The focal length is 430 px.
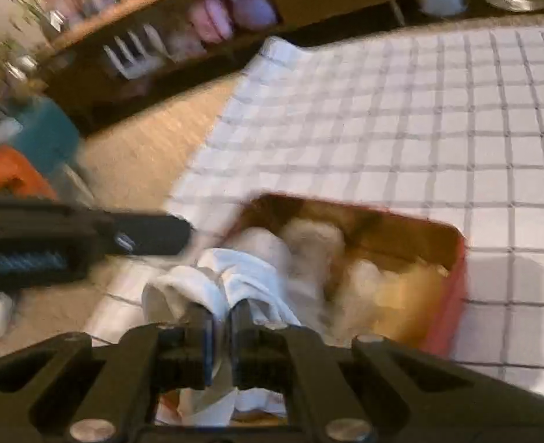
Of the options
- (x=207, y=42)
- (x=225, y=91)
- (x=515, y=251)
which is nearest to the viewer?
(x=515, y=251)

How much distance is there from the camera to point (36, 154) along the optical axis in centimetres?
53.3

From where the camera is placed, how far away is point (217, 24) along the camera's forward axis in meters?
1.631

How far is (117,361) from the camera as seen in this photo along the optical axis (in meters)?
0.079

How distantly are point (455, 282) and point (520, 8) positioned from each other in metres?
1.658

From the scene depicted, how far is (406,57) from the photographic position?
0.533m

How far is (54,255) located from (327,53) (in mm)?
575

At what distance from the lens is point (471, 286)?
294mm

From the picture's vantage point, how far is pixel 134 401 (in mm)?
64

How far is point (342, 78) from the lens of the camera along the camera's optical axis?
554 mm

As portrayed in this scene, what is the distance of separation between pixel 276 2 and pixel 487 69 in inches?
50.78

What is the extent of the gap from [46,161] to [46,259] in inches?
19.43

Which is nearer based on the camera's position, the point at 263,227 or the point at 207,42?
the point at 263,227

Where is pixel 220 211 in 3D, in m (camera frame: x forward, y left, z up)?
(0.452, 0.053, 0.010)

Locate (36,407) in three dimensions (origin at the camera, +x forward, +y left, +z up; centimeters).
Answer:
(5.9, 3.7, -3.1)

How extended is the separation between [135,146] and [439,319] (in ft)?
1.785

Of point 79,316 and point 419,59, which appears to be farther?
point 419,59

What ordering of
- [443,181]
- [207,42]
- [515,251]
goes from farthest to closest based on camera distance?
[207,42] > [443,181] > [515,251]

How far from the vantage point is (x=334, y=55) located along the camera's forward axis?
606mm

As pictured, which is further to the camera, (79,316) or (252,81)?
(252,81)

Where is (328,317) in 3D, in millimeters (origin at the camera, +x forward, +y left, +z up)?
(295, -40, -66)

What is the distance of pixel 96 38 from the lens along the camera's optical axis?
1.725 metres

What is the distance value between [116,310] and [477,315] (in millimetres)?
322
